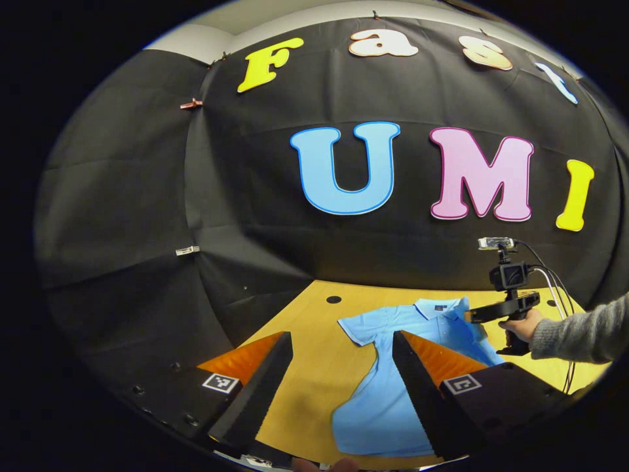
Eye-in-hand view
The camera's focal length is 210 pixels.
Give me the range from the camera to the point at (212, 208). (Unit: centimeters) 73.1 centimeters
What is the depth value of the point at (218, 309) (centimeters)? 75.2 centimeters
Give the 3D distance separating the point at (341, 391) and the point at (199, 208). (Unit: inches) 30.6 inches
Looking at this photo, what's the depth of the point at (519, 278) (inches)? 9.4 inches
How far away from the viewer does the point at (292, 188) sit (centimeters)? 68.2 centimeters
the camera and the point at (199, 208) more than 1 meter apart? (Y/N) N
